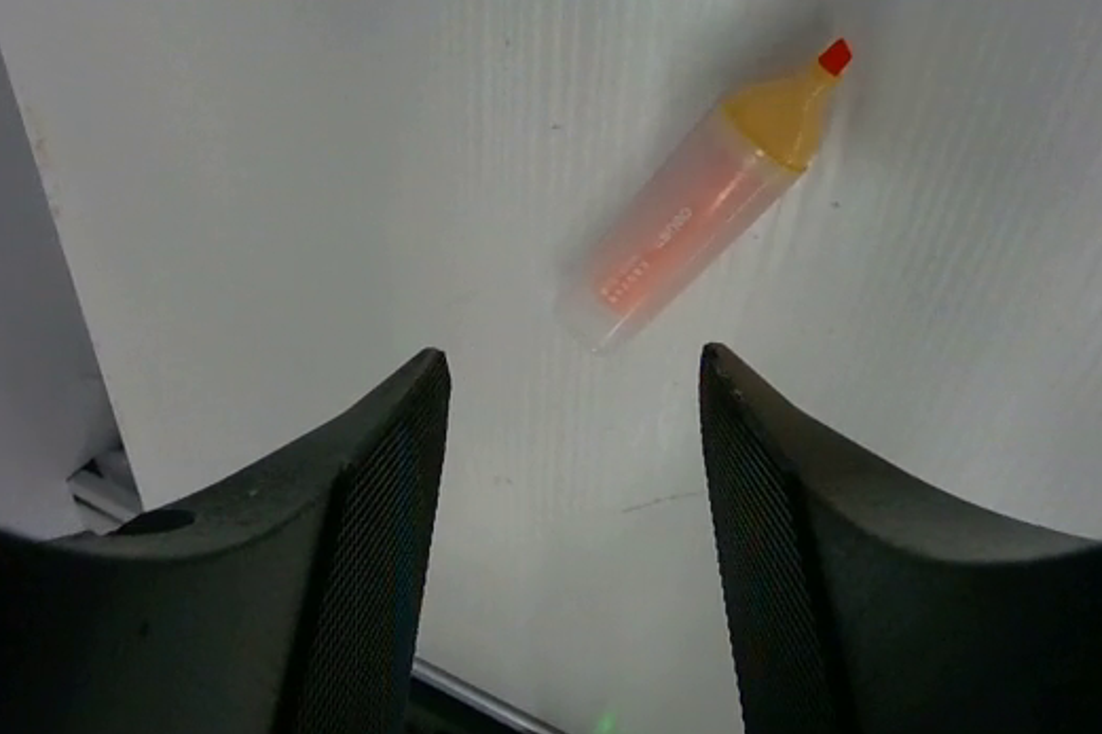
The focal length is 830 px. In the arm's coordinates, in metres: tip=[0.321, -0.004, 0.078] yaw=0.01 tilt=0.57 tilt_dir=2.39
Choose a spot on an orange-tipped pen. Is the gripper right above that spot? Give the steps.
Orange-tipped pen: at (703, 204)
Where the gripper would land: (673, 230)
Offset right in the picture ≈ 0.007 m
Offset up in the picture ≈ 0.008 m
Picture right, in the arm's axes = (cos(yaw), sin(yaw)) = (cos(0.01), sin(0.01)) = (1.000, 0.010)
Picture up, in the arm's axes = (-sin(yaw), cos(yaw)) = (-0.010, 1.000)
Move = offset right * picture right + offset up * picture up = 0.007 * (1.000, 0.010) + 0.008 * (-0.010, 1.000) = (0.007, 0.008) m
Goal = tip + move = (0.321, -0.004) + (0.007, 0.008) = (0.328, 0.004) m
Distance to move = sqrt(0.007^2 + 0.008^2) = 0.011 m
Lined up (within 0.02 m)? 0.011 < 0.02, so yes
